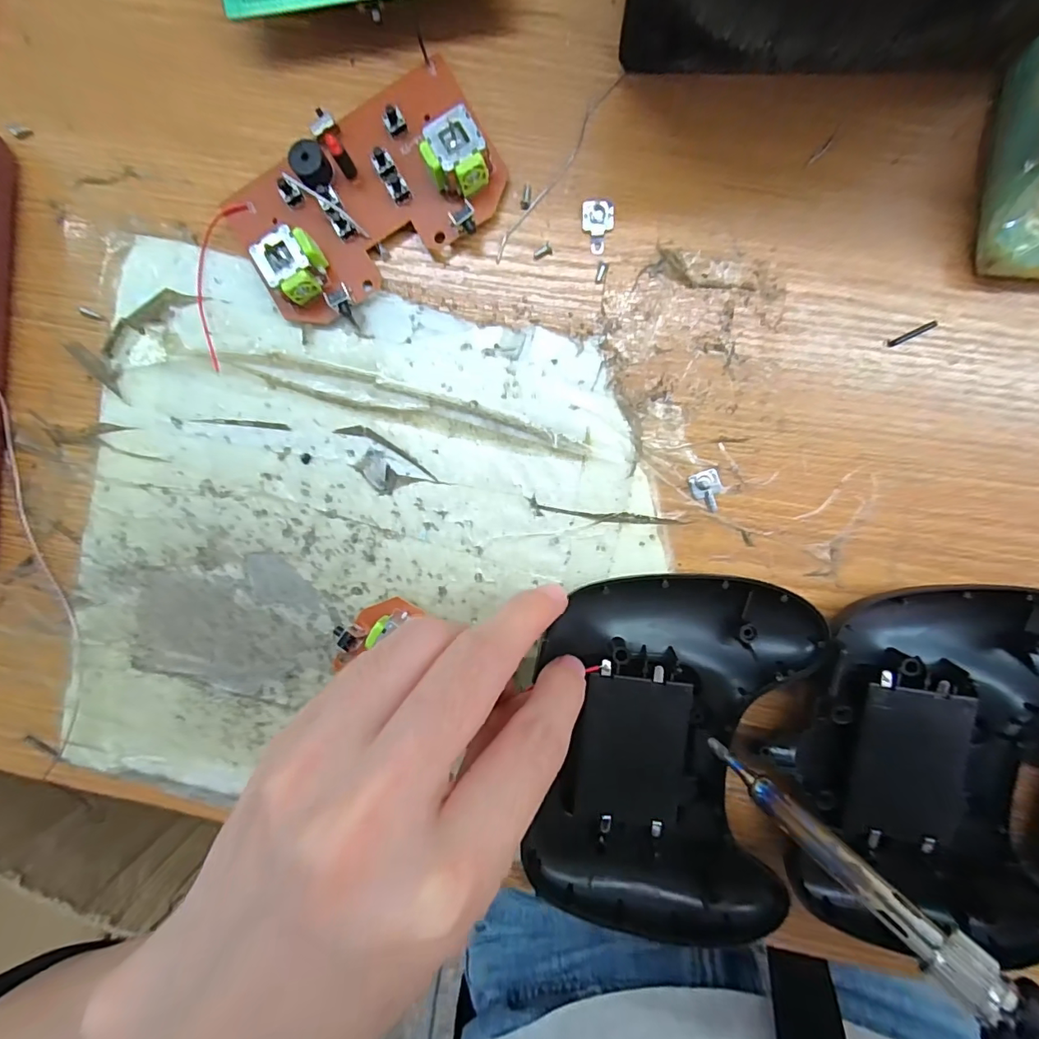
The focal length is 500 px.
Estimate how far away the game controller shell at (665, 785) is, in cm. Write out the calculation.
Edge pixels: (675, 575), (675, 943)
Actual span ≈ 12.5 cm
Span in pixels = 943 - 575 = 368 px
Depth = focal length · actual span / span in pixels = 500 · 12.5 / 368 = 17.0 cm
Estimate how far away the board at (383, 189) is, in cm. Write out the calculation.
Edge pixels: (254, 264), (478, 119)
Actual span ≈ 8.9 cm
Span in pixels = √((478 - 254)² + (264 - 119)²) = 267 px
Depth = focal length · actual span / span in pixels = 500 · 8.9 / 267 = 16.7 cm
